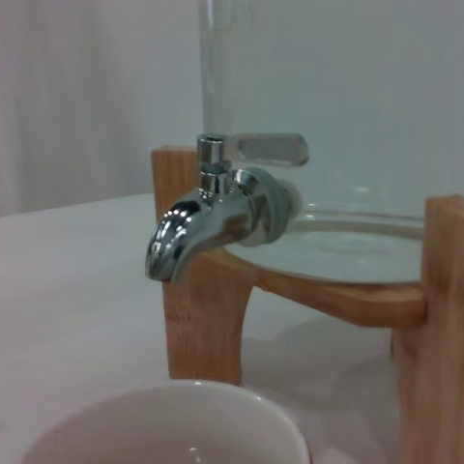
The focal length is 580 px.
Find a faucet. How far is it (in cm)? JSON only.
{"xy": [244, 207], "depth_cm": 24.0}
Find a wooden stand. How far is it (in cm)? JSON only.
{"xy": [444, 316], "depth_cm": 22.7}
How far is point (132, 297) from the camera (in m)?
0.487
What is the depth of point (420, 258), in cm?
24.7
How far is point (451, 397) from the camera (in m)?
0.230
